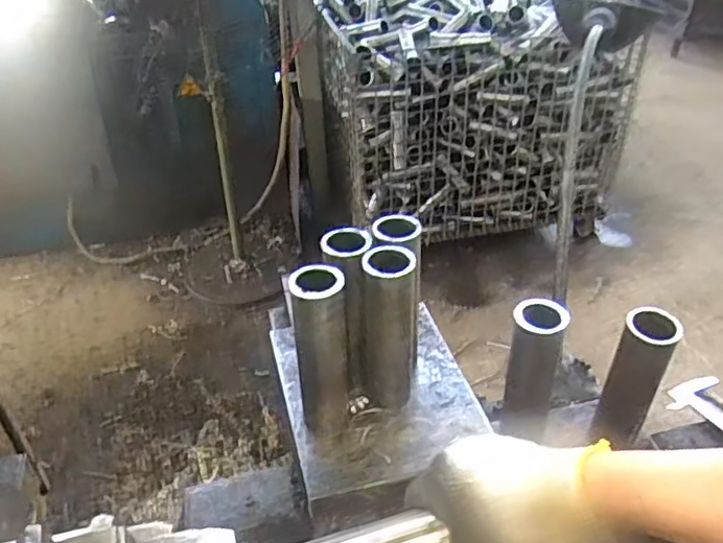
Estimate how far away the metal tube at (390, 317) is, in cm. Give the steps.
Edges: (390, 244), (391, 408)
True size ≈ 15.3 cm
Size in pixels = √((391 − 390)² + (408 − 244)²) = 164 px
Focal length ≈ 640 px
Distance = focal length × true size / size in pixels = 640 × 15.3 / 164 = 59.7 cm
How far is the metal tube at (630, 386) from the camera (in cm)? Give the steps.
Edges: (659, 308), (613, 449)
True size ≈ 14.0 cm
Size in pixels = √((659 − 613)² + (449 − 308)²) = 148 px
Distance = focal length × true size / size in pixels = 640 × 14.0 / 148 = 60.5 cm
